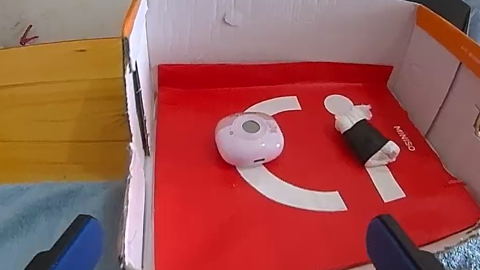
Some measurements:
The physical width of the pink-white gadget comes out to 0.05 m.
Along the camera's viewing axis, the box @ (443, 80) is 0.26 m out.
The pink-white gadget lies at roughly 0.24 m from the camera.
